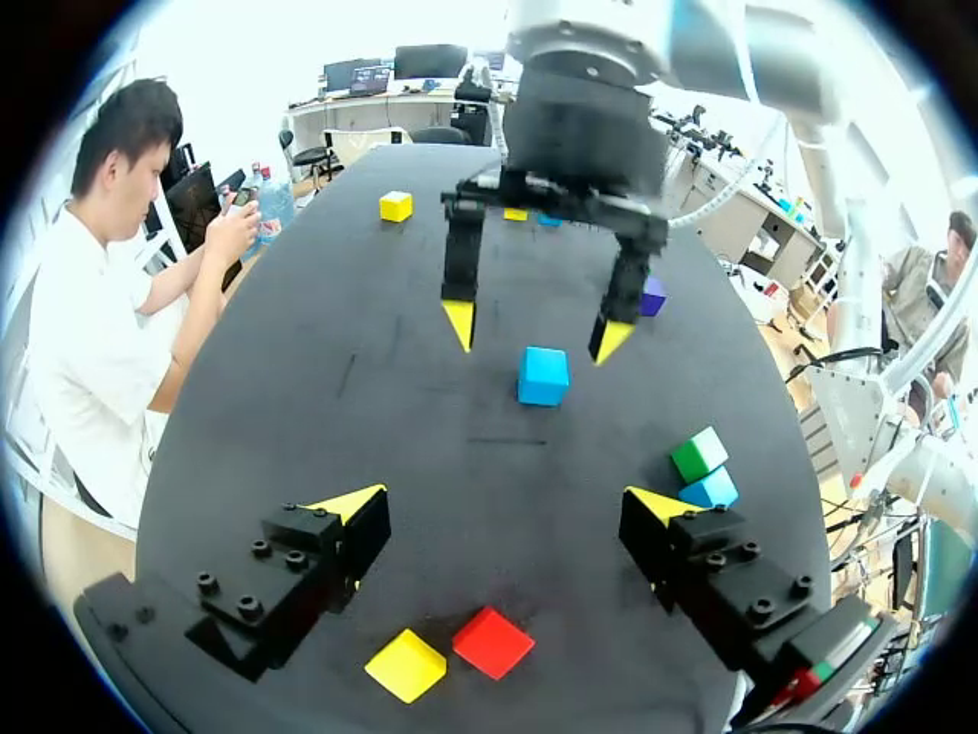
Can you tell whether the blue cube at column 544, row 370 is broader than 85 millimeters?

no

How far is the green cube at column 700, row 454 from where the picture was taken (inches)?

7.9

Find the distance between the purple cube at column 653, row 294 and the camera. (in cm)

29.5

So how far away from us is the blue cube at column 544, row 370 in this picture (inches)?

8.8

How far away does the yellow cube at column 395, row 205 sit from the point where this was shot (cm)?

34.2

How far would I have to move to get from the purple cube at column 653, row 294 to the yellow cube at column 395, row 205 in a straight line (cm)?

31.6

